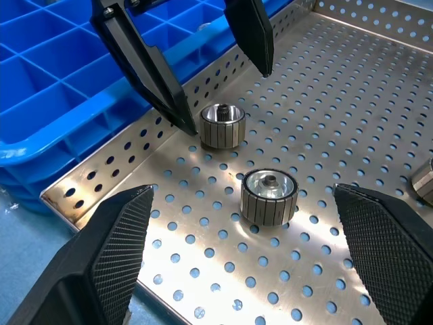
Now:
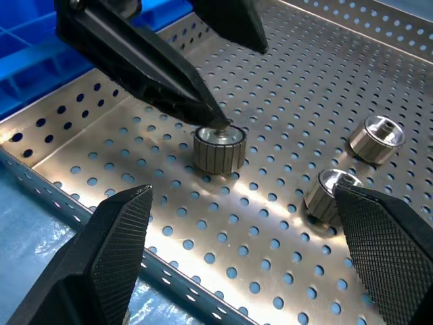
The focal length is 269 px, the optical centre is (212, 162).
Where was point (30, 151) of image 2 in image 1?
[82, 201]
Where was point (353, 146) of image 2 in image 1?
[417, 188]
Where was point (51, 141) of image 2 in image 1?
[100, 190]
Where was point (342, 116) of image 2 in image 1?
[401, 148]
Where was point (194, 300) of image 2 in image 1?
out of view
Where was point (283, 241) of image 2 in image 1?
[339, 304]
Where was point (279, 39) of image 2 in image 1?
[325, 61]
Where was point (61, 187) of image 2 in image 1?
hidden
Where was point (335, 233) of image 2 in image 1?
hidden
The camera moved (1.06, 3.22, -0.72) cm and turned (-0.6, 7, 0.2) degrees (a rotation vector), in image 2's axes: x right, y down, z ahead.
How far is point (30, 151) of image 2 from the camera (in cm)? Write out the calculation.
Same point in image 1: (82, 201)
Lens distortion: small
With the camera's turn undone = (82, 201) rotated by (0.6, -7, -0.2) degrees = (39, 201)
Shift in y = 201 - 151 = 50 px
Pixels from centre = 201 - 162 = 39 px
Depth = (focal length · move down - pixels from centre · move ahead) / shift = (269 · 3.22 - 39 · (-0.72)) / 50 = (866.18 - (-28.08)) / 50 = 894.26 / 50 = 17.9 cm
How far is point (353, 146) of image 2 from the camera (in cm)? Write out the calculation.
Same point in image 1: (417, 188)
Lens distortion: small
With the camera's turn undone = (417, 188) rotated by (0.6, -7, -0.2) degrees = (369, 183)
Shift in y = 183 - 146 = 37 px
Pixels from centre = 183 - 162 = 21 px
Depth = (focal length · move down - pixels from centre · move ahead) / shift = (269 · 3.22 - 21 · (-0.72)) / 37 = (866.18 - (-15.12)) / 37 = 881.3 / 37 = 23.8 cm
